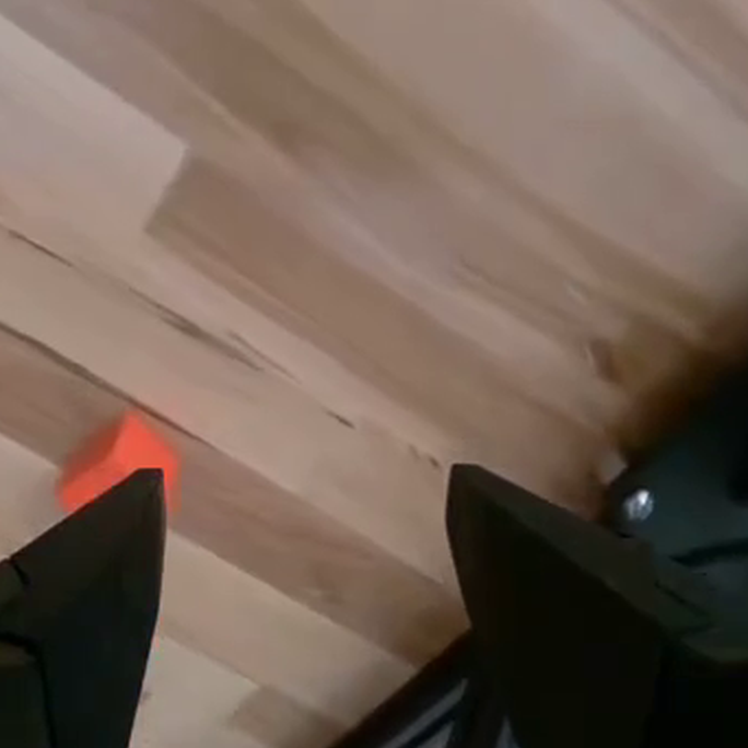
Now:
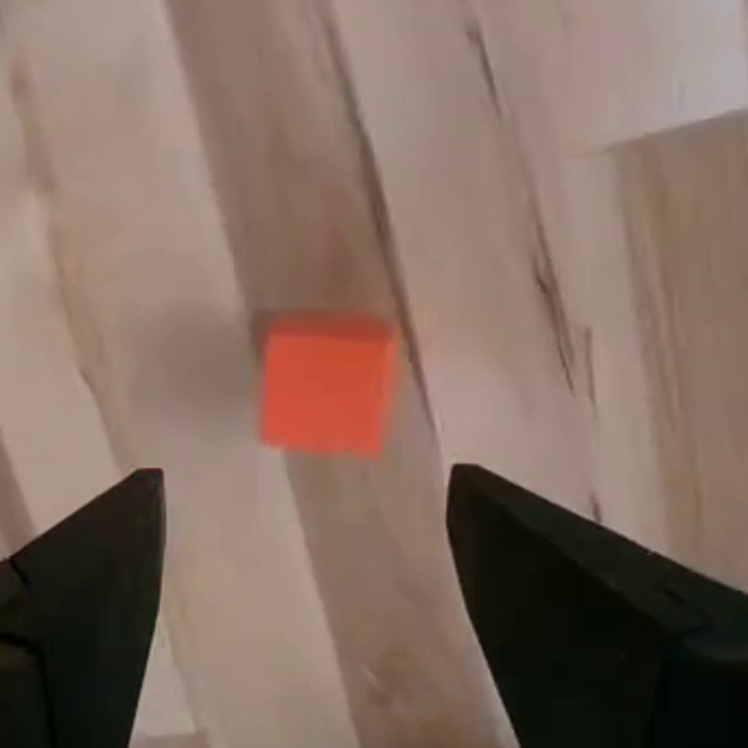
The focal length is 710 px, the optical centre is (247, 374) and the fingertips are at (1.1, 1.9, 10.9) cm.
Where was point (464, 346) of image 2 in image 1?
[183, 393]
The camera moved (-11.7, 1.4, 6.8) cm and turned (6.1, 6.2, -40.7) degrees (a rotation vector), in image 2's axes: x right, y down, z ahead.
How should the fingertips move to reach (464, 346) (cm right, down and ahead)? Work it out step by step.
In image 1: (183, 393)
Lens distortion: small
Corrected for the turn = (183, 393) rotated by (-6.1, -6.2, 40.7) degrees = (87, 390)
Parallax in x = 87 - 464 = -377 px
Pixels from centre = 87 - 247 = -160 px
Depth = (focal length * move right - pixels from centre * move ahead) / parallax = (710 * (-11.7) - (-160) * 6.8) / (-377) = (-8307 - (-1088)) / (-377) = -7219 / (-377) = 19.1 cm
Right of the camera = (x - centre x) * depth / focal length = (464 - 247) * 19.1 / 710 = 5.8 cm
Down from the camera = (y - centre y) * depth / focal length = (346 - 374) * 19.1 / 710 = -0.8 cm
From the fingertips = (right, down, depth) - fingertips = (5.8, -0.8, 19.1) - (1.1, 1.9, 10.9) = (4.7, -2.7, 8.2) cm
Would the fingertips close on that exact spot? no
